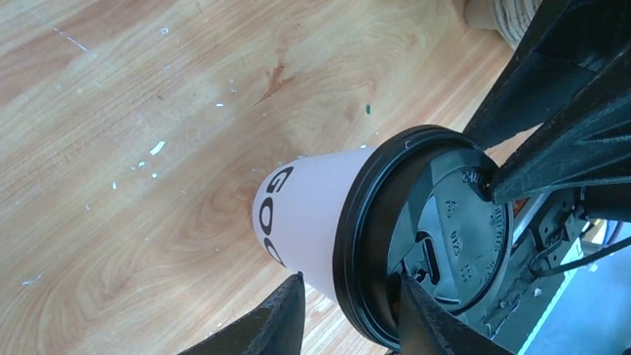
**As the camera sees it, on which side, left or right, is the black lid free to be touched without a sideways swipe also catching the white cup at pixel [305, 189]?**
right

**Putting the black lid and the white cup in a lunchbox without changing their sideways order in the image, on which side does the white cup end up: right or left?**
left

